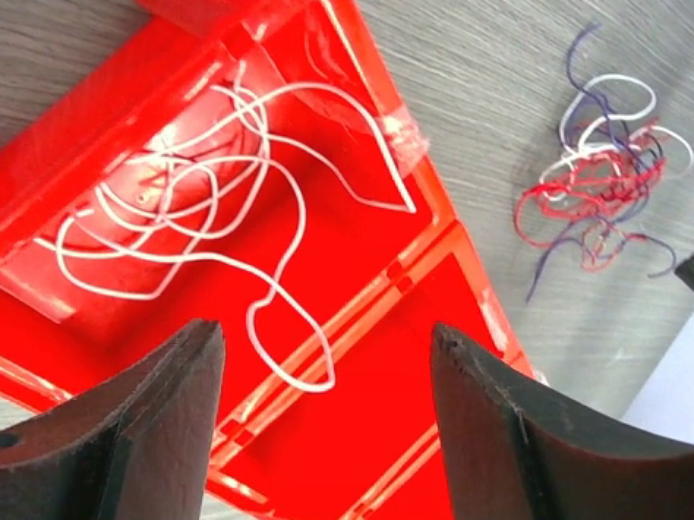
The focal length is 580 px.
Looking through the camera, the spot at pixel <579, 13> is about 33.0 centimeters away.
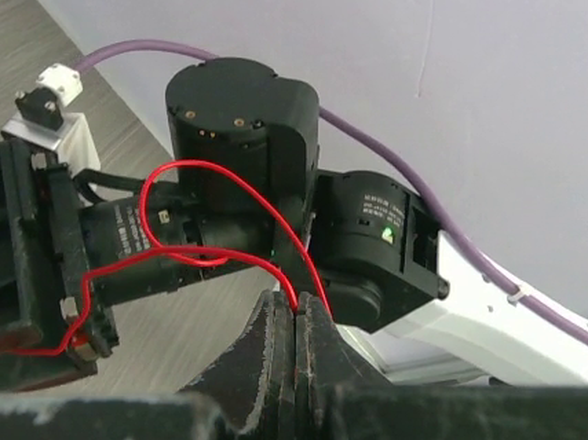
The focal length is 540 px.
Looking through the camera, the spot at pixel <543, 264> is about 70.5 centimeters away.
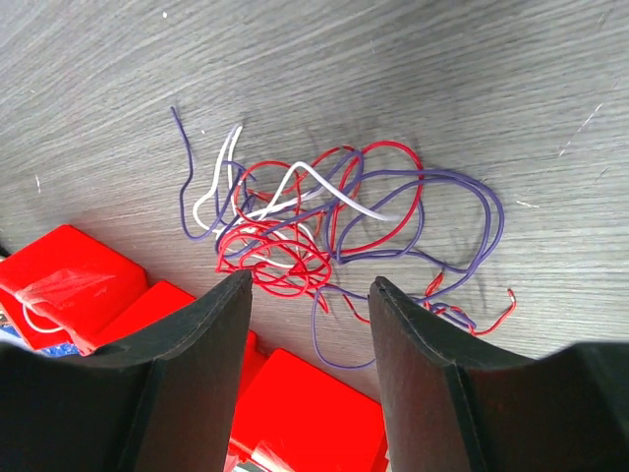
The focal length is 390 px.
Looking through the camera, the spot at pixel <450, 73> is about 13.8 centimeters away.
